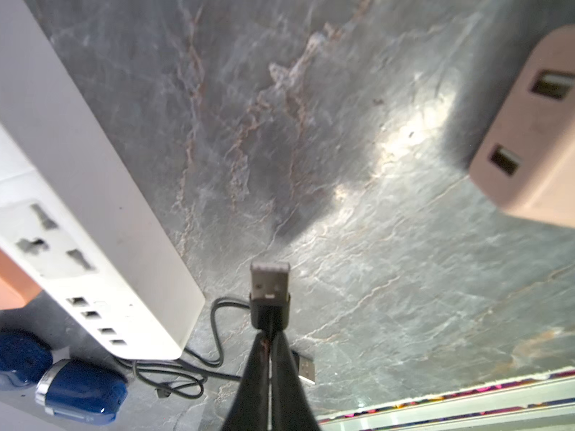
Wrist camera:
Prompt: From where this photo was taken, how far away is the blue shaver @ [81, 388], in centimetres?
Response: 20.4 cm

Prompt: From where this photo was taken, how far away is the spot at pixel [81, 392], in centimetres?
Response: 20.3 cm

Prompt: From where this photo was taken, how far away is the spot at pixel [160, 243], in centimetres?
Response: 11.4 cm

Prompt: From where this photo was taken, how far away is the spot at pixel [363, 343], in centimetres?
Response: 14.9 cm

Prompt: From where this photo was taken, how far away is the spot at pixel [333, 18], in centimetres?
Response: 6.8 cm

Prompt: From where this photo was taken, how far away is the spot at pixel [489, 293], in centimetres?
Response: 11.7 cm

